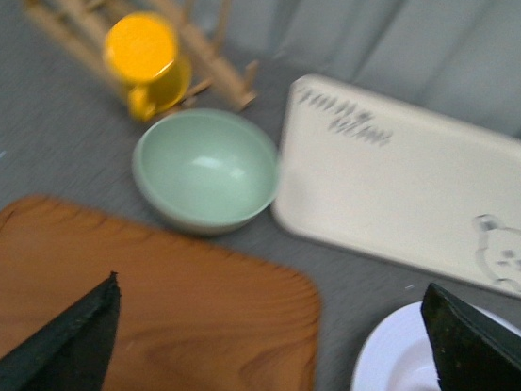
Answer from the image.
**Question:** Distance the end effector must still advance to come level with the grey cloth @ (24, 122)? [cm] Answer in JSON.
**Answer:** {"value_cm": 33.4}

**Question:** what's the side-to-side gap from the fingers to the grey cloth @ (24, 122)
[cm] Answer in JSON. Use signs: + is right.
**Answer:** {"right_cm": -23.9}

